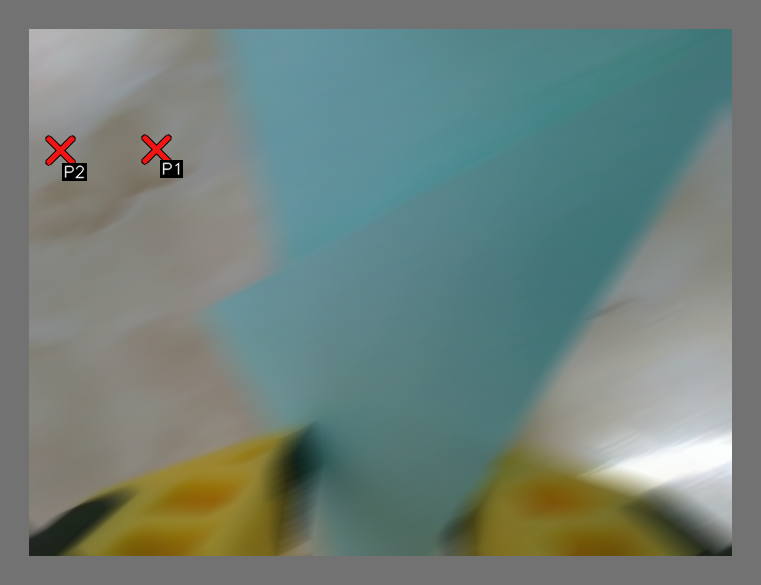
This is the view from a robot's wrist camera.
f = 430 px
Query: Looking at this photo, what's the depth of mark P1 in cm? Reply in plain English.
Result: About 11.6 centimetres from the camera.
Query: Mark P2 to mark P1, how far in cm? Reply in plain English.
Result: About 3.2 centimetres.
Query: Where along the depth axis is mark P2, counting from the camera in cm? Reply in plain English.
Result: 12.3 centimetres.
